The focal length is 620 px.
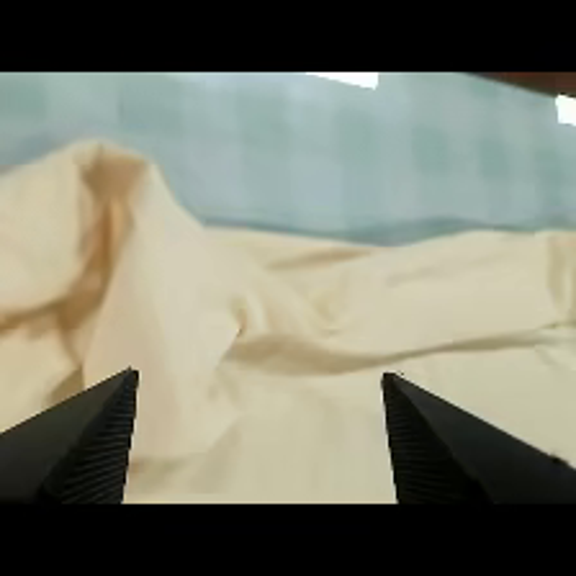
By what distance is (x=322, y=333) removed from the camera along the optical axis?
1.210 ft

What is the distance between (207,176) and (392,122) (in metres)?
0.16

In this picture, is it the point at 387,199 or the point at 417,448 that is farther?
the point at 387,199

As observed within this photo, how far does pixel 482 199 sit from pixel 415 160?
0.243 feet

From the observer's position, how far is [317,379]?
371 mm

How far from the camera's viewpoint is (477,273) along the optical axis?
45.8 cm

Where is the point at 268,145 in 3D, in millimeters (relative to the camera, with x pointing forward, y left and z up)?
(379, 0, 94)

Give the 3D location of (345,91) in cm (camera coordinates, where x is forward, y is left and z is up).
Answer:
(41.8, -5.3, 14.0)

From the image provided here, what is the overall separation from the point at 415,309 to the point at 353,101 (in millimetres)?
148

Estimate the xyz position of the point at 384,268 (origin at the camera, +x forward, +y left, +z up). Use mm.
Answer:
(408, -77, 19)

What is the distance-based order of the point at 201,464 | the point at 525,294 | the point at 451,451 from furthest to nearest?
the point at 525,294 > the point at 201,464 > the point at 451,451

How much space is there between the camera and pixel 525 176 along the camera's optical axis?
0.52 metres

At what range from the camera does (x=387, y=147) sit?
43.3 centimetres

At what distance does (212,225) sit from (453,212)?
0.21m

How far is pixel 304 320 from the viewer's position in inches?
14.26

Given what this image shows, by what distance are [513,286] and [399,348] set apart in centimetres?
13.3

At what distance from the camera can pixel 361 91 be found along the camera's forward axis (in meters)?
0.43

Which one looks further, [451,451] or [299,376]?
[299,376]

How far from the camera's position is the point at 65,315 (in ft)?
0.93

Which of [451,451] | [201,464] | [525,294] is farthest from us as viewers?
[525,294]

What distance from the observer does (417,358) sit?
0.42 m

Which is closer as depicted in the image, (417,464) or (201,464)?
(417,464)

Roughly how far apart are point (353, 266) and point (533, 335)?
190 mm
